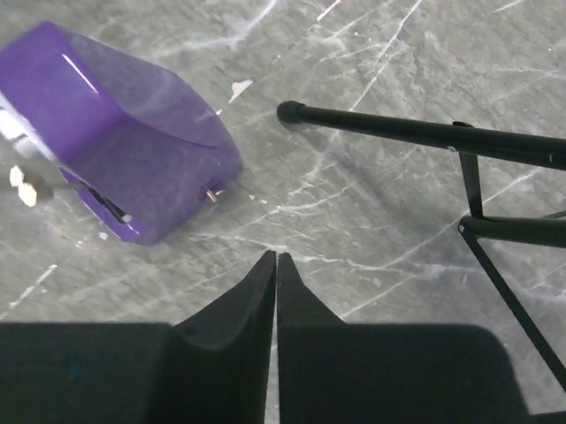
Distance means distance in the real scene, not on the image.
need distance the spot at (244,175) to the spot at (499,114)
24.2 cm

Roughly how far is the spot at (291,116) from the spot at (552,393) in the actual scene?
36.0 cm

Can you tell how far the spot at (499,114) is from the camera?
34.9 cm

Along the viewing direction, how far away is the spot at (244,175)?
32.0 cm

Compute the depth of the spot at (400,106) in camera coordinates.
33.7 cm

